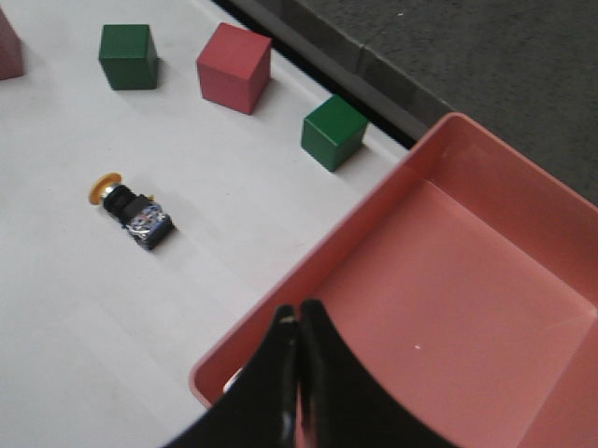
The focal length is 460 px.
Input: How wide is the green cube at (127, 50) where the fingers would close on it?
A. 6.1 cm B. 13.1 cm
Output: A
